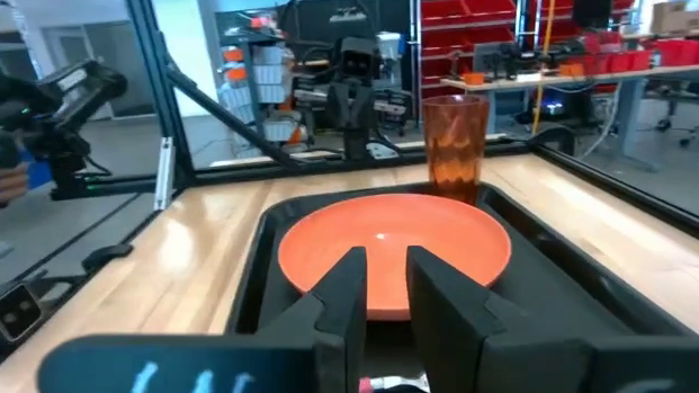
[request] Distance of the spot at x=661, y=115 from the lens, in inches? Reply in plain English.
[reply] In camera coordinates, the spot at x=661, y=115 has a depth of 144.1 in.
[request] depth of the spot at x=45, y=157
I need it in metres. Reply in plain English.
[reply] The camera sees the spot at x=45, y=157 at a depth of 0.679 m.
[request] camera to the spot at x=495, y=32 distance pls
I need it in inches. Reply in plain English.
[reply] The distance between the lens and the spot at x=495, y=32 is 149.2 in.
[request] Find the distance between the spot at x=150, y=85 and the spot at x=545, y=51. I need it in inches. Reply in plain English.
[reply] The straight-line distance between the spot at x=150, y=85 and the spot at x=545, y=51 is 112.6 in.
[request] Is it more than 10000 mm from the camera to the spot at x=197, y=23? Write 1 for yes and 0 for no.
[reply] 0
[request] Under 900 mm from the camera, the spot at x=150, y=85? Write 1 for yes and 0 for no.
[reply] 1
